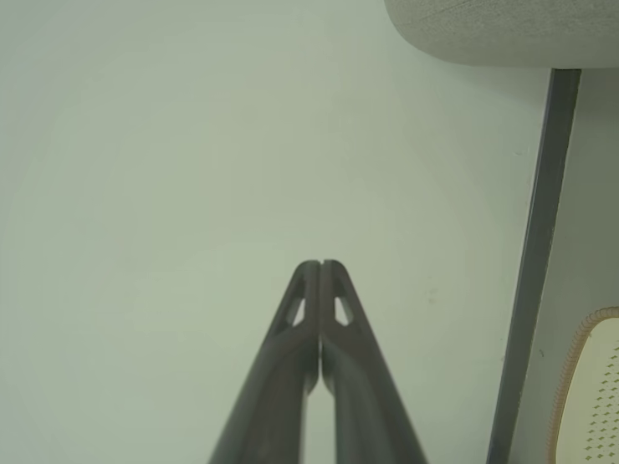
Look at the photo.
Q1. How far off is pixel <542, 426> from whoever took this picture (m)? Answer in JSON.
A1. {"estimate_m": 0.727}

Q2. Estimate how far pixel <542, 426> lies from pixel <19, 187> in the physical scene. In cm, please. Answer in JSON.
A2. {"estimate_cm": 93.7}

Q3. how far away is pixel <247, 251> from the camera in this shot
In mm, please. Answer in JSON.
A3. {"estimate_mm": 631}

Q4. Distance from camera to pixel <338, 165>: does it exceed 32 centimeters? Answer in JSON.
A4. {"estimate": true}

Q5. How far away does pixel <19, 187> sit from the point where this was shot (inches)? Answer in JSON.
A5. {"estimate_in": 22.0}

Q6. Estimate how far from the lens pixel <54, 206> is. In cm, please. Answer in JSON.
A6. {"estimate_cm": 57.3}

